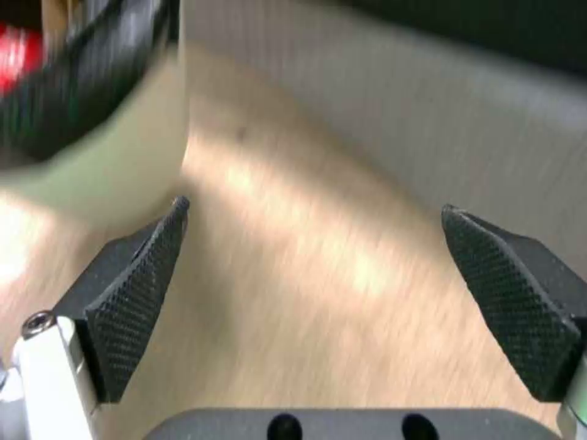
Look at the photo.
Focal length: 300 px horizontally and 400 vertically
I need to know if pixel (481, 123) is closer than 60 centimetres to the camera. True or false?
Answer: True.
